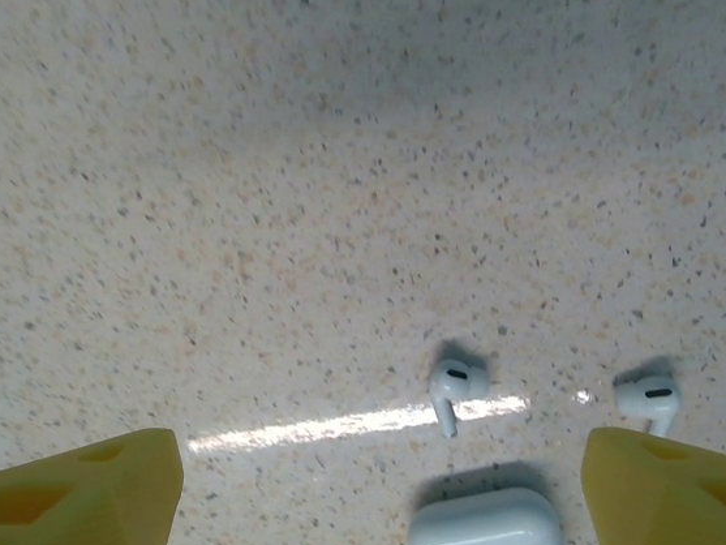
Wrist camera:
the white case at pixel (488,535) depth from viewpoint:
197 mm
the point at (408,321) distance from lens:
201 mm
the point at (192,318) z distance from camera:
215 mm
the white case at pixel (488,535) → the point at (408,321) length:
88 mm
